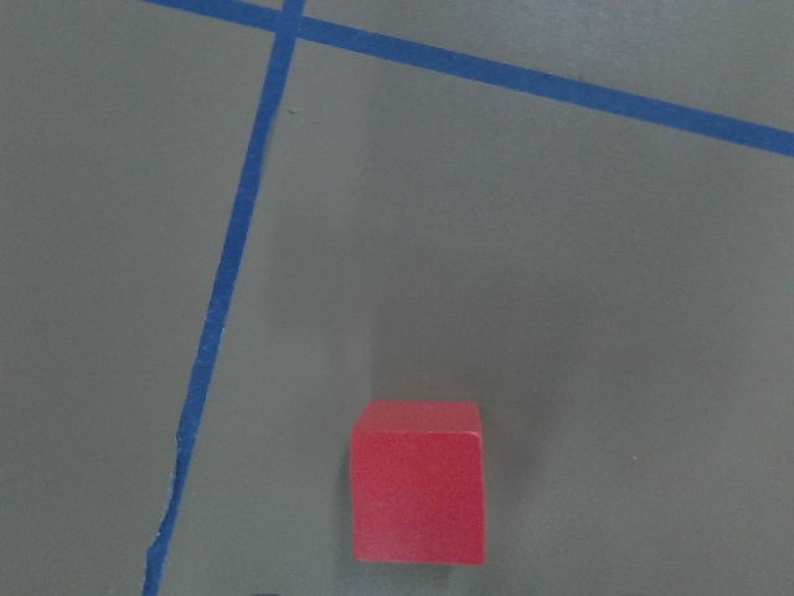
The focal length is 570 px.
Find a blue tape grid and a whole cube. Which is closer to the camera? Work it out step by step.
Blue tape grid: at (288, 21), depth ≈ 26.4 cm
Whole cube: at (417, 484), depth ≈ 21.5 cm
Depths: 21.5 < 26.4
Answer: whole cube
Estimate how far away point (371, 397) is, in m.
0.27
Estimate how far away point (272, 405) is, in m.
0.27
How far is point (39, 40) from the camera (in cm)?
27.5
